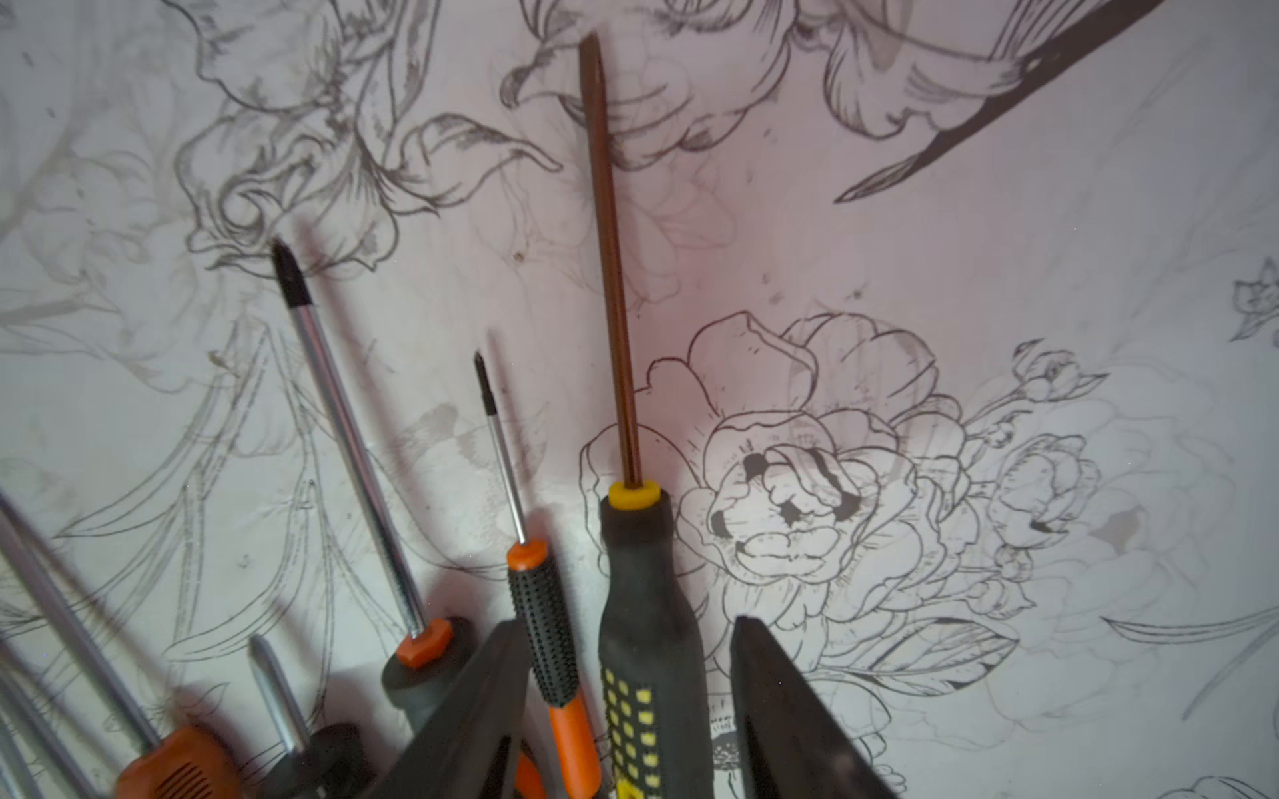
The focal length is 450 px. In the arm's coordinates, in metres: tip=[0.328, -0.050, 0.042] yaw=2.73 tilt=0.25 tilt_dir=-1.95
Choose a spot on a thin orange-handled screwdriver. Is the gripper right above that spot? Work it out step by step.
Thin orange-handled screwdriver: pixel (547, 622)
Going straight down, the gripper lands at: (632, 598)
Error right in the picture: about -0.023 m
Error up in the picture: about -0.013 m
Picture right, in the arm's axes = (cos(yaw), sin(yaw)) = (cos(2.73), sin(2.73)) = (-0.916, 0.400)
Picture up, in the arm's axes = (-sin(yaw), cos(yaw)) = (-0.400, -0.916)
Move = error right * picture right + error up * picture up = -0.023 * (-0.916, 0.400) + (-0.013) * (-0.400, -0.916) = (0.026, 0.003) m
Goal = tip + move = (0.328, -0.050) + (0.026, 0.003) = (0.354, -0.047) m
Length of the move = sqrt(0.026^2 + 0.003^2) = 0.026 m
Lined up (within 0.02 m)? 0.026 >= 0.02, so no
